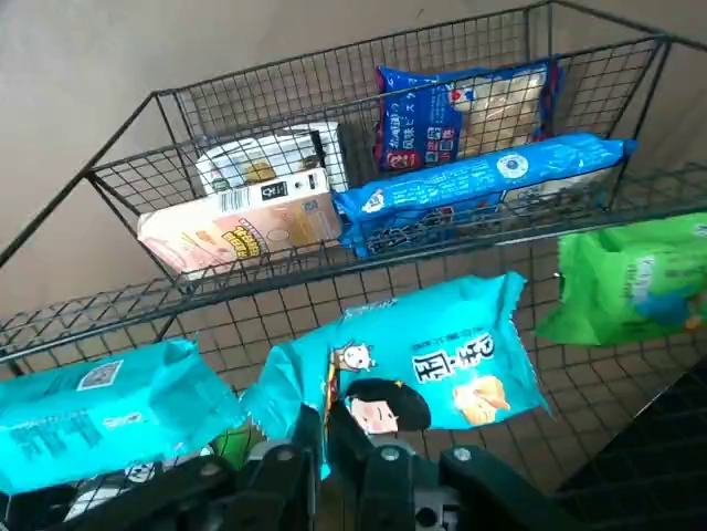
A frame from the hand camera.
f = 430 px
### Pick the nearer of the point at column 260, row 259 and the point at column 307, row 134.
point at column 260, row 259

### Pick the nearer of the point at column 571, row 238 and the point at column 473, row 136.
point at column 571, row 238

### Pick the nearer of the point at column 192, row 137 and the point at column 414, row 405.
point at column 414, row 405

### how far apart the point at column 192, row 137 and the point at column 307, row 134
Answer in cm. Leave out the unit.
14.4

